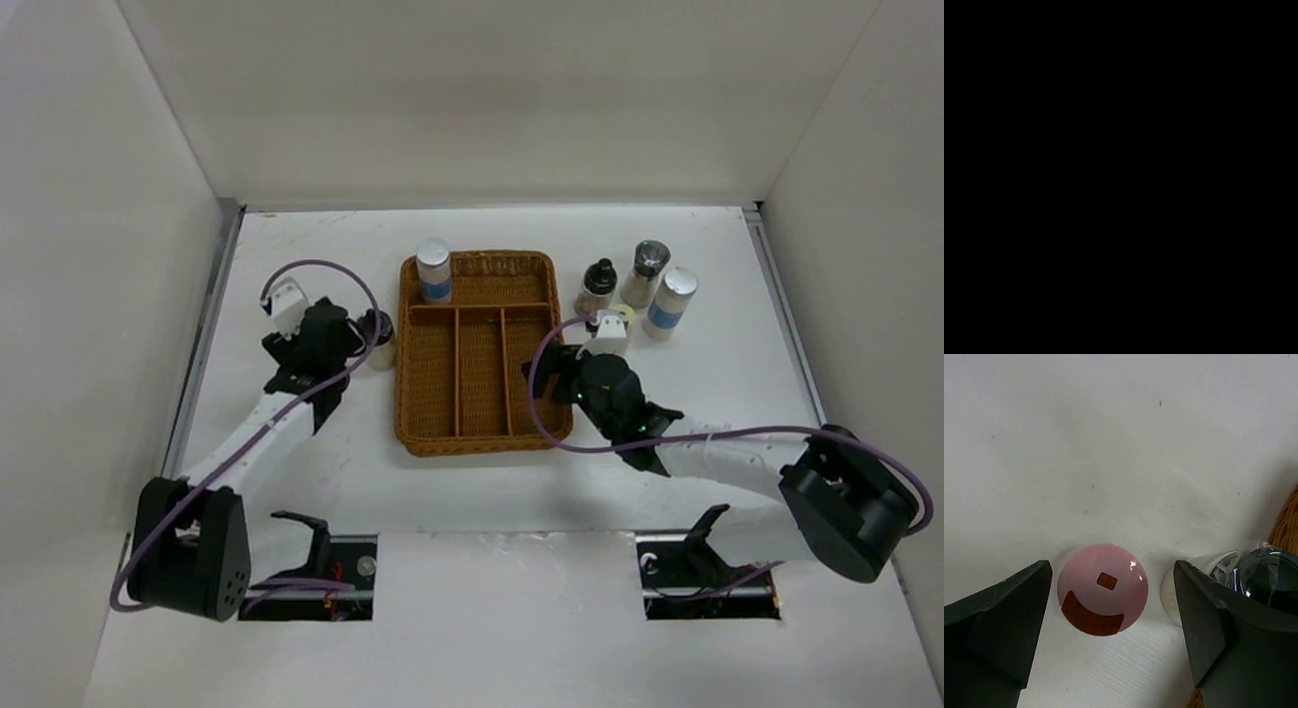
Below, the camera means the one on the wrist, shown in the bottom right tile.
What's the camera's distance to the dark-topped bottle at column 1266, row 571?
Approx. 0.158 m.
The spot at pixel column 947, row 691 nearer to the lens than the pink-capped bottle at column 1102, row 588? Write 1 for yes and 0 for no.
1
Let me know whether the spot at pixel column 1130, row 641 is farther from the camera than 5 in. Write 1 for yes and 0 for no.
1
